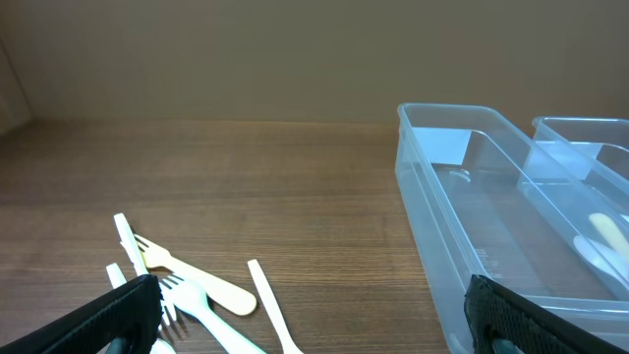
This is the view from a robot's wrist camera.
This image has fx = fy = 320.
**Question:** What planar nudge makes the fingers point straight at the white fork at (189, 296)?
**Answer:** Approximately 10.5 cm to the left and 13.4 cm down.

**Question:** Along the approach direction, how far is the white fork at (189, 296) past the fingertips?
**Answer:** 12.5 cm or so.

